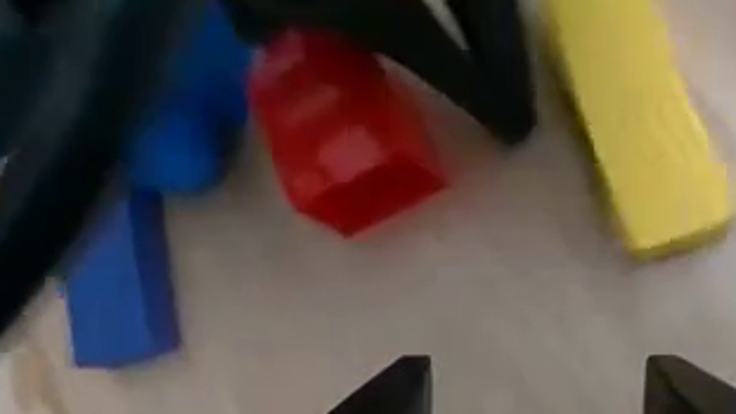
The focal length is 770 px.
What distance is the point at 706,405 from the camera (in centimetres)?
8.1

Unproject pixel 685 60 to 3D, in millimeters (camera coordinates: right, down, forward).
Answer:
(77, -36, 181)

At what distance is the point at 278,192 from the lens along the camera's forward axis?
8.46 inches

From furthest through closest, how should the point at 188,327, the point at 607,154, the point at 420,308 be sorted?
the point at 188,327, the point at 420,308, the point at 607,154

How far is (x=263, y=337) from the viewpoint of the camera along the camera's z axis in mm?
206

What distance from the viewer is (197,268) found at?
0.219 m

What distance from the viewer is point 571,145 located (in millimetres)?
187

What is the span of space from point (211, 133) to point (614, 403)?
0.122 m

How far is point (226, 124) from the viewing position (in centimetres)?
21.5

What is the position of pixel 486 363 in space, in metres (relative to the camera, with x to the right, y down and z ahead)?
(0.029, 0.038, 0.182)

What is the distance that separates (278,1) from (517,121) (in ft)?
0.239

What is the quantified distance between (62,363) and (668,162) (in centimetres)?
17.4

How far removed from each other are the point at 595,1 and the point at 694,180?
5.0 cm

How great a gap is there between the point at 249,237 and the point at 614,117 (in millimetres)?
103

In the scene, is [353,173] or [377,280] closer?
[353,173]

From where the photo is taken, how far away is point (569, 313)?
17.7 centimetres

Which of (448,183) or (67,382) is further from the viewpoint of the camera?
(67,382)

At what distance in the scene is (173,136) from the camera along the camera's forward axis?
0.201 meters

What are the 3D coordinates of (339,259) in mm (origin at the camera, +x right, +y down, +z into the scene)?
(-7, 14, 203)

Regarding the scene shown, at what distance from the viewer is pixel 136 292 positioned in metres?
0.205

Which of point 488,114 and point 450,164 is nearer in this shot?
point 488,114

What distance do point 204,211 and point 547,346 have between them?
0.103 meters

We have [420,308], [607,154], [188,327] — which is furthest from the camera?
[188,327]
